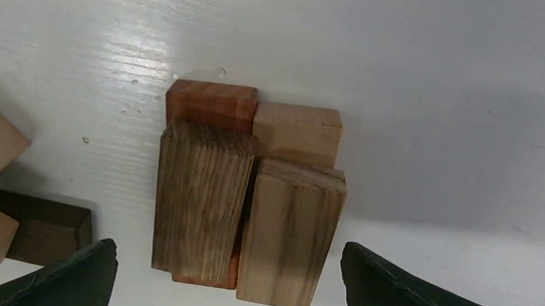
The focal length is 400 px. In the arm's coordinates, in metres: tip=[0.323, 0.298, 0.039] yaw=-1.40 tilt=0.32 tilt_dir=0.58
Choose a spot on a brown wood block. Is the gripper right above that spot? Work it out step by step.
Brown wood block: pixel (297, 204)
Where the gripper would land: (227, 250)
Gap right in the image ≈ 0.024 m
Gap up in the image ≈ 0.024 m
Image right, in the arm's axes = (cos(yaw), sin(yaw)) = (cos(-1.40), sin(-1.40)) = (0.170, -0.985)
Image up, in the arm's axes = (-sin(yaw), cos(yaw)) = (0.985, 0.170)
Move = gap right × image right + gap up × image up = 0.024 × (0.170, -0.985) + 0.024 × (0.985, 0.170) = (0.028, -0.020) m
Target = tip + move = (0.323, 0.298) + (0.028, -0.020) = (0.351, 0.278) m
Length of the move = √(0.028² + (-0.020)²) = 0.034 m
Lined up (within 0.02 m)? 0.034 ≥ 0.02, so no
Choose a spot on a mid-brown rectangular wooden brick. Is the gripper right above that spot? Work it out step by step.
Mid-brown rectangular wooden brick: pixel (206, 163)
Where the gripper would land: (227, 250)
Gap right in the image ≈ -0.006 m
Gap up in the image ≈ 0.039 m
Image right, in the arm's axes = (cos(yaw), sin(yaw)) = (cos(-1.40), sin(-1.40)) = (0.170, -0.985)
Image up, in the arm's axes = (-sin(yaw), cos(yaw)) = (0.985, 0.170)
Move = gap right × image right + gap up × image up = -0.006 × (0.170, -0.985) + 0.039 × (0.985, 0.170) = (0.037, 0.013) m
Target = tip + move = (0.323, 0.298) + (0.037, 0.013) = (0.360, 0.311) m
Length of the move = √(0.037² + 0.013²) = 0.039 m
Lined up (within 0.02 m)? 0.039 ≥ 0.02, so no
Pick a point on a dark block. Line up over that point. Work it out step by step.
Dark block: pixel (56, 229)
Where the gripper would land: (227, 250)
Gap right in the image ≈ -0.078 m
Gap up in the image ≈ -0.006 m, after correcting for the viewing angle (in raw pixels, the point is above the landing spot)
Image right, in the arm's axes = (cos(yaw), sin(yaw)) = (cos(-1.40), sin(-1.40)) = (0.170, -0.985)
Image up, in the arm's axes = (-sin(yaw), cos(yaw)) = (0.985, 0.170)
Move = gap right × image right + gap up × image up = -0.078 × (0.170, -0.985) + (-0.006) × (0.985, 0.170) = (-0.019, 0.076) m
Target = tip + move = (0.323, 0.298) + (-0.019, 0.076) = (0.304, 0.374) m
Length of the move = √((-0.019)² + 0.076²) = 0.078 m
Lined up before moving (within 0.02 m)? 0.078 ≥ 0.02, so no
